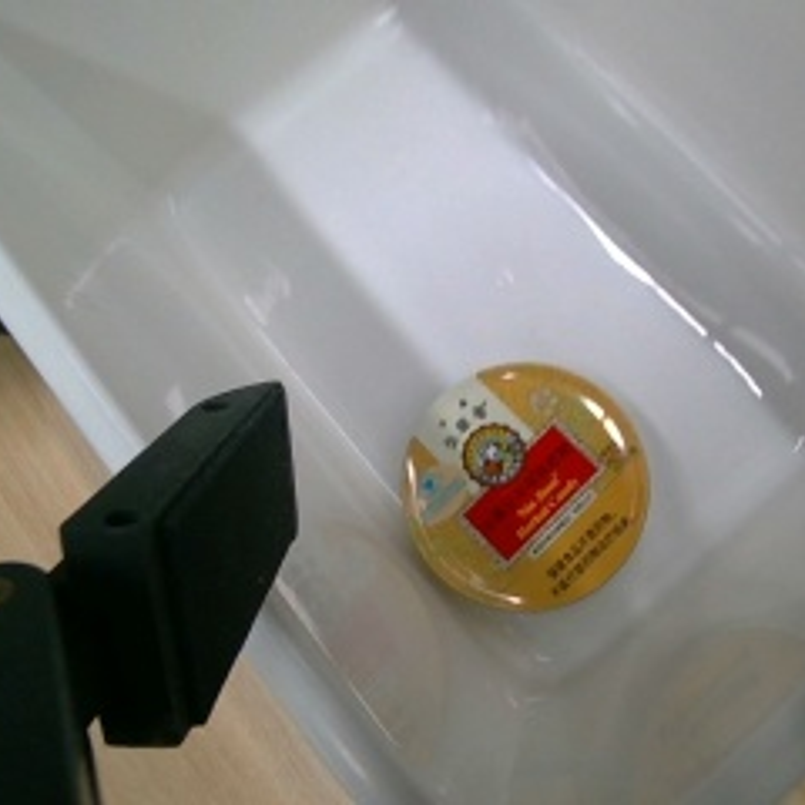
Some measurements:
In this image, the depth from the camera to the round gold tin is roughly 21.1 cm.
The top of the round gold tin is 2.3 cm above the table.
